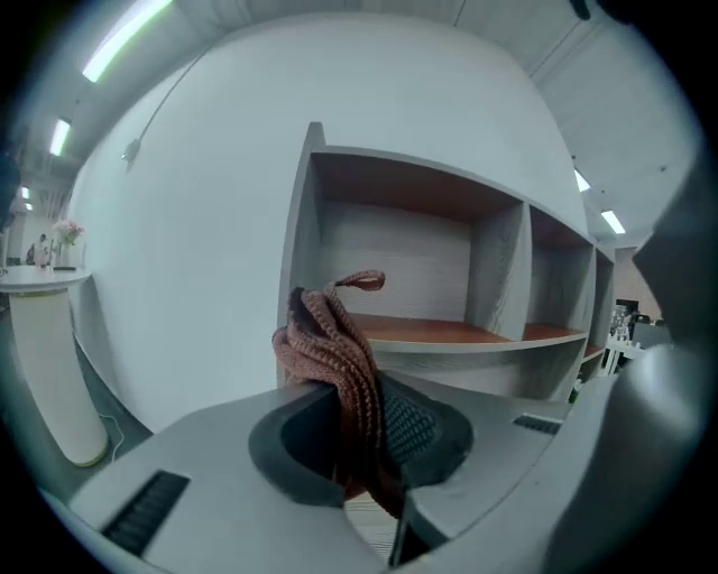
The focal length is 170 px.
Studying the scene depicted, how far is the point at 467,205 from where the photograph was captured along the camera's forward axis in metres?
0.24

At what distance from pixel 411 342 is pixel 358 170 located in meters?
0.22

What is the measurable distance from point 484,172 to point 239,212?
0.57 m

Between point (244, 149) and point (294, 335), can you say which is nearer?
point (294, 335)

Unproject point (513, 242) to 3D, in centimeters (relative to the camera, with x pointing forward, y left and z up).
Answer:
(19.9, -23.3, 6.5)

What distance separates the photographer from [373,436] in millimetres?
90

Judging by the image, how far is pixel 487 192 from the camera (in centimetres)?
18.6

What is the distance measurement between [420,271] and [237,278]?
358 mm

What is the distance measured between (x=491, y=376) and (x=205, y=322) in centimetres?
68.6

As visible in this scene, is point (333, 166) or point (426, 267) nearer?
point (333, 166)

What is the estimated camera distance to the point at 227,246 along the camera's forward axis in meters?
0.30

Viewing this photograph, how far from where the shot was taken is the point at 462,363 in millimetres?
316

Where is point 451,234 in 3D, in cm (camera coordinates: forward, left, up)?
(30.1, -18.2, 10.0)

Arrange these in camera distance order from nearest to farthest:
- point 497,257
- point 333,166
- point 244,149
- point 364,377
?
point 364,377 < point 333,166 < point 497,257 < point 244,149

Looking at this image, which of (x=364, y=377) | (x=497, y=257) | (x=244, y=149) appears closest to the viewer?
(x=364, y=377)

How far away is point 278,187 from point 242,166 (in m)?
0.13

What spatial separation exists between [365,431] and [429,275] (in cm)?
27.2

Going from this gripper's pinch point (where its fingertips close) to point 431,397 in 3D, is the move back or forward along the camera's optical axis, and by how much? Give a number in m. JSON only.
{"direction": "back", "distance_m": 0.047}

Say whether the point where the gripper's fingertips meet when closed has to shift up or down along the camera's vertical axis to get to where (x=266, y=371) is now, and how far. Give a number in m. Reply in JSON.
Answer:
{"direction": "down", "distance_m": 0.124}

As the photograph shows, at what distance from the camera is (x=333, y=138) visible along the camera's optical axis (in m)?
0.30

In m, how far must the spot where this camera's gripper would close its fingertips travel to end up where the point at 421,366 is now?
0.26

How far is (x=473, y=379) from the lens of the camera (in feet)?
1.05

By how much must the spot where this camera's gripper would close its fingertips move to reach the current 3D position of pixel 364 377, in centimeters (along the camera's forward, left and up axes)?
(-1.8, 0.5, -0.1)

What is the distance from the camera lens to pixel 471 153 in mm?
308

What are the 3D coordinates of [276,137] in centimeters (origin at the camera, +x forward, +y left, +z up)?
(29.6, 19.3, 34.8)

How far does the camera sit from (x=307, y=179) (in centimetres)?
17.4

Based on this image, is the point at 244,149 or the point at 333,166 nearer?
the point at 333,166
